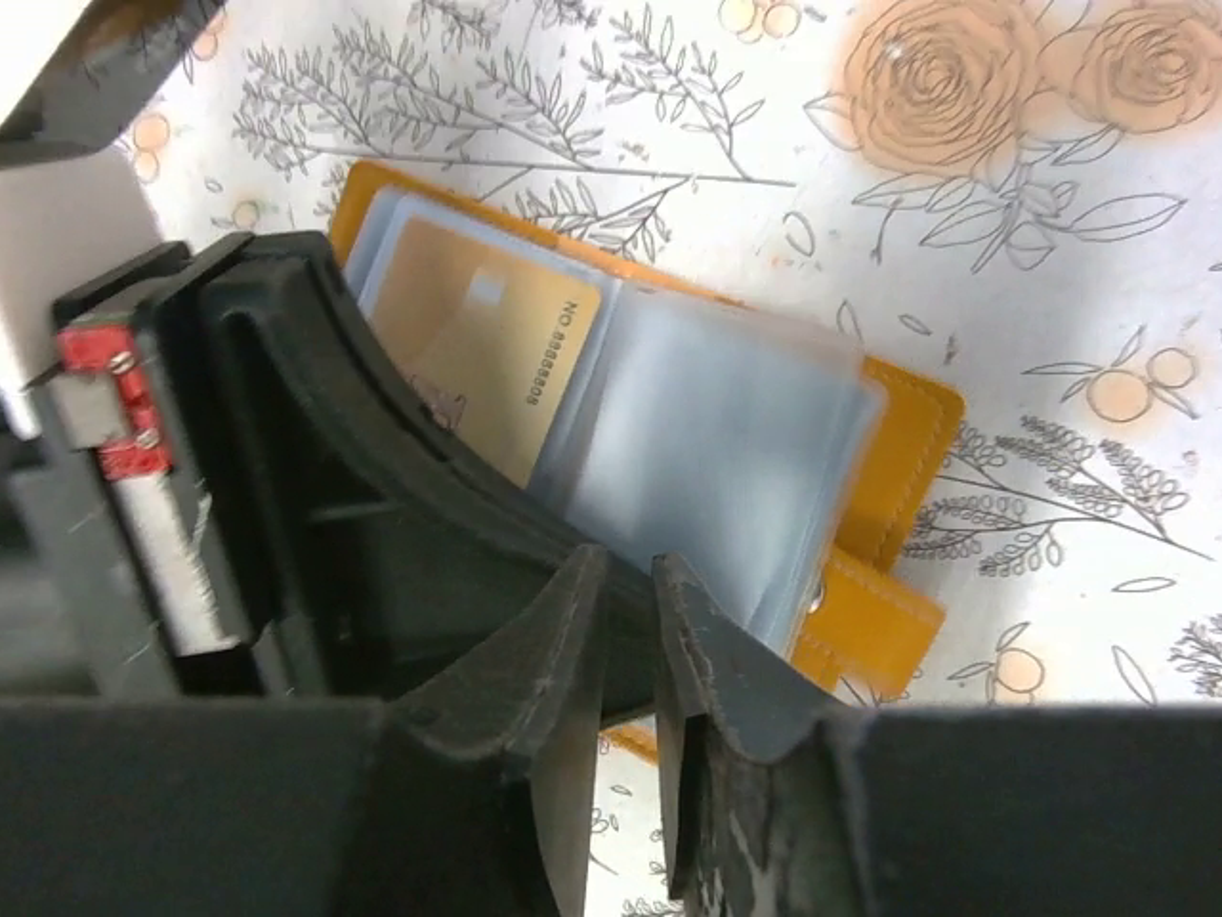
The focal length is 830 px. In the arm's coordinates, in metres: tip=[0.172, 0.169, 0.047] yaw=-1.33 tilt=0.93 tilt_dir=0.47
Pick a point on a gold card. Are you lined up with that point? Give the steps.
Gold card: pixel (478, 316)
Spot straight below the gripper: (684, 551)
Offset right in the image ≈ -0.045 m
Offset up in the image ≈ 0.054 m
Image right, in the arm's axes = (cos(yaw), sin(yaw)) = (cos(-1.33), sin(-1.33)) = (0.238, -0.971)
Image up, in the arm's axes = (-sin(yaw), cos(yaw)) = (0.971, 0.238)
Move = offset right × image right + offset up × image up = -0.045 × (0.238, -0.971) + 0.054 × (0.971, 0.238) = (0.042, 0.057) m
Target = tip + move = (0.172, 0.169) + (0.042, 0.057) = (0.214, 0.226) m
Length of the move = √(0.042² + 0.057²) = 0.071 m
Lined up (within 0.02 m)? 0.071 ≥ 0.02, so no
